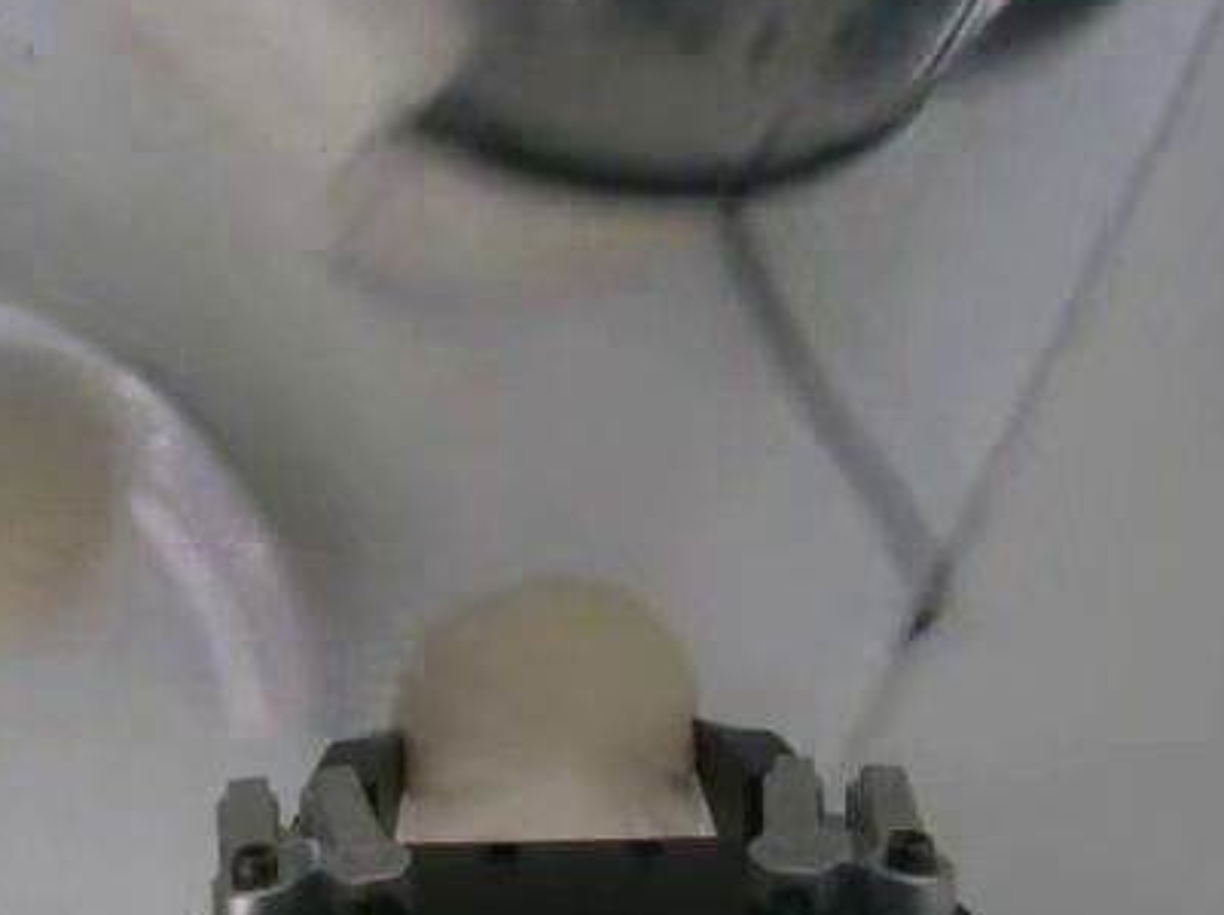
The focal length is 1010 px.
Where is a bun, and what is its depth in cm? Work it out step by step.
Location: (547, 690)
Edges: (405, 710), (695, 705)
Apparent size = sqrt((695 - 405)^2 + (710 - 705)^2) = 290 px
Real size: about 6.7 cm
Depth = focal length * real size / apparent size = 1010 * 6.7 / 290 = 23.3 cm
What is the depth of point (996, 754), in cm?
50.7
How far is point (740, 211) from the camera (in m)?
0.45
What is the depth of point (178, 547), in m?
0.35
